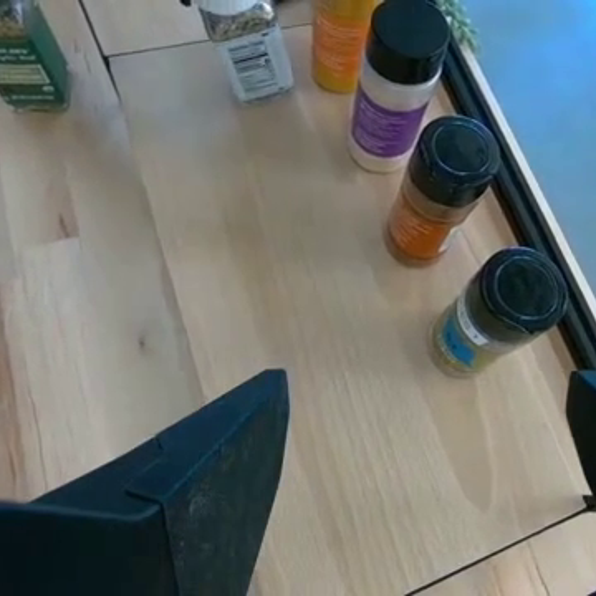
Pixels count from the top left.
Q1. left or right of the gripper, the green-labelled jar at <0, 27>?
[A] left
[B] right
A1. [A] left

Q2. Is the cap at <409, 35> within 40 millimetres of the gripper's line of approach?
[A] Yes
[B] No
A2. [B] No

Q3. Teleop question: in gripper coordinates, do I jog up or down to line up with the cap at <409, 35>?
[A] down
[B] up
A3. [B] up

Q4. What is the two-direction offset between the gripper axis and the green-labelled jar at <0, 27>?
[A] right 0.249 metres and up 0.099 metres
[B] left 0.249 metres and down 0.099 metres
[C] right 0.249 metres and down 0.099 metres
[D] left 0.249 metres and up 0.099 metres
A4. [D] left 0.249 metres and up 0.099 metres

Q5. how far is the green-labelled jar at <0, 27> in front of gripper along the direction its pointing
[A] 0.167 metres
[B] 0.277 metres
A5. [B] 0.277 metres

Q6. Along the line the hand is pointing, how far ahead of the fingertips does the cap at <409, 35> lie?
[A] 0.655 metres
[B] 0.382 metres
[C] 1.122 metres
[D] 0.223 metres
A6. [D] 0.223 metres

